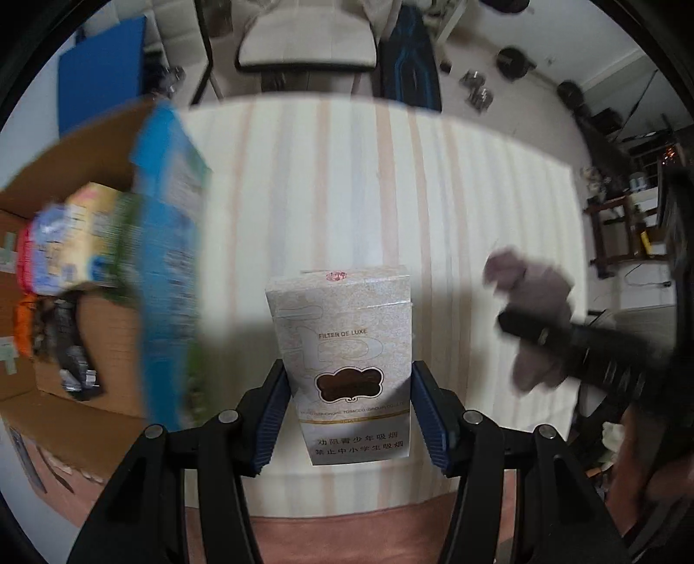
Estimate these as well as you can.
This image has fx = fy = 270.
The striped cream tabletop located at (369, 195) from point (403, 201), distance?
a: 1.6 cm
b: 3.5 cm
-> b
Point (216, 113) from the upright pale cigarette pack located at (343, 356), distance?
a: 7.8 cm
b: 14.8 cm
c: 27.8 cm
-> c
Point (329, 145) from point (439, 122), distance?
a: 3.3 cm
b: 14.1 cm
c: 6.9 cm
-> b
Point (535, 438) from point (520, 449), distance?
-> 0.6 cm.
What depth would a depth sensor at the camera report for point (535, 438)?
a: 6.1 cm
b: 10.1 cm
-> a
Ranking the upright pale cigarette pack located at (343, 356) and the striped cream tabletop located at (369, 195) by distance from the camera, which comes out farther?
a: the striped cream tabletop
b: the upright pale cigarette pack
-> a
I need to know which of point (439, 122) and point (256, 405) is farther from the camera.
a: point (439, 122)
b: point (256, 405)
-> a
